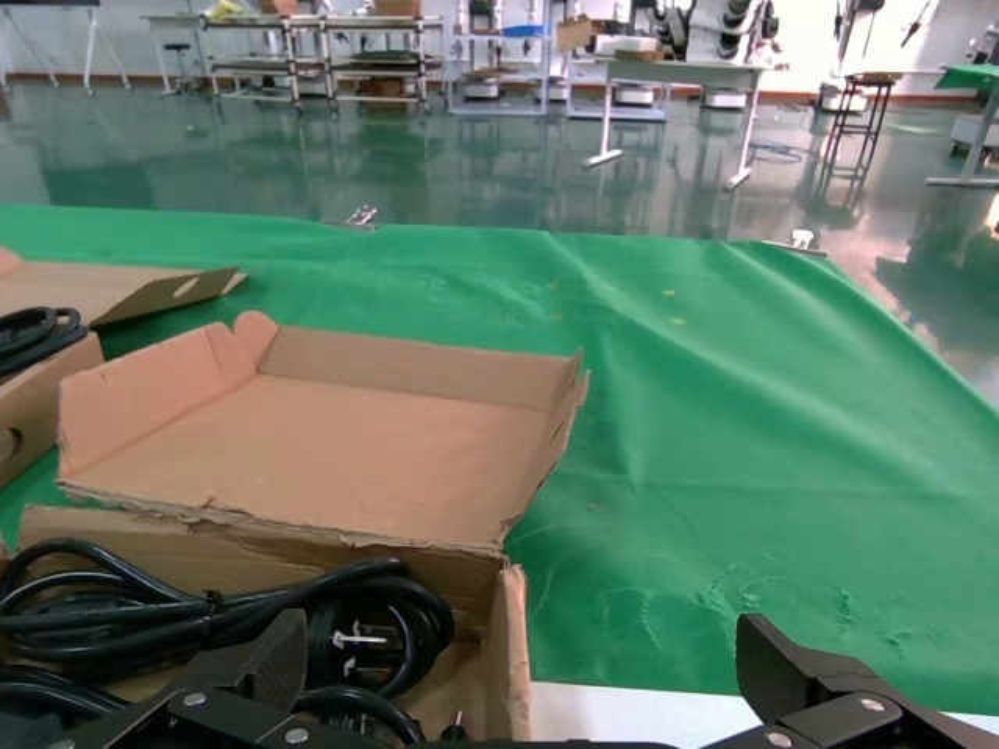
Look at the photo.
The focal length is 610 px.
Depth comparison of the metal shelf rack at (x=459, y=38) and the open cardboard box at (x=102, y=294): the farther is the metal shelf rack.
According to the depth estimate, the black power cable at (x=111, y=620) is 244 mm from the camera.
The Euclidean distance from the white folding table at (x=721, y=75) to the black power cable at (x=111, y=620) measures 3244 mm.
